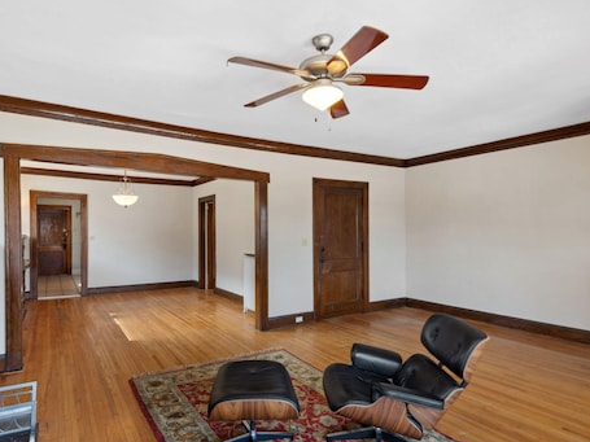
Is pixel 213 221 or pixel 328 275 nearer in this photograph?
pixel 328 275

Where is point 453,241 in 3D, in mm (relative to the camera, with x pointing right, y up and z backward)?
(2465, -339, -5872)

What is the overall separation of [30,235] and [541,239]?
9.05m

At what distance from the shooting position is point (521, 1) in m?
2.12

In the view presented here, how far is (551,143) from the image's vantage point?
4.81 m

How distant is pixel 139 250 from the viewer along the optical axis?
7737 millimetres

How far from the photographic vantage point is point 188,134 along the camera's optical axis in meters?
4.36

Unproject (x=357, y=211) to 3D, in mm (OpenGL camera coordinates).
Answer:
(1006, 139, -6071)

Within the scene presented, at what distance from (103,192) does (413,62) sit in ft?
22.2

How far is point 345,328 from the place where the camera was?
5098 mm

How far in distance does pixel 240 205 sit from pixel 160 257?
102 inches

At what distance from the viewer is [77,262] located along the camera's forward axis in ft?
35.9

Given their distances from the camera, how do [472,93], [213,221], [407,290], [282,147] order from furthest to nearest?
[213,221] > [407,290] > [282,147] > [472,93]

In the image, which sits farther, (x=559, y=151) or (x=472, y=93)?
(x=559, y=151)

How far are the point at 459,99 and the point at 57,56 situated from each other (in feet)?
11.3

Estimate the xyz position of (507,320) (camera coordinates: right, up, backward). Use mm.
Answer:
(2920, -1394, -5180)

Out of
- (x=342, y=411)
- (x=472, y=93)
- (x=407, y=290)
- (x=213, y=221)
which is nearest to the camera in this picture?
(x=342, y=411)

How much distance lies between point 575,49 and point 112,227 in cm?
765

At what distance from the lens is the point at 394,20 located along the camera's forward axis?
223 cm

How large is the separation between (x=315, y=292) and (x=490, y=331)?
94.6 inches

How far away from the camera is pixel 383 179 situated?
638 cm

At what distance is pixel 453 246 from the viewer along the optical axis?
19.3ft

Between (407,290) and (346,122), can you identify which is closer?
(346,122)
